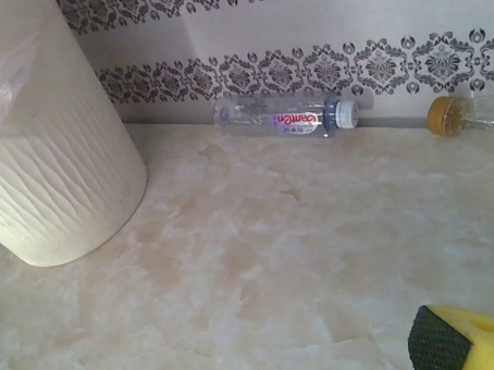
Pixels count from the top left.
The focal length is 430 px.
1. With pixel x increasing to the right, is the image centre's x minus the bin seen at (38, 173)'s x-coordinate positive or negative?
positive
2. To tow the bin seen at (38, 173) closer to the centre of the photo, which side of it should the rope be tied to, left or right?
right
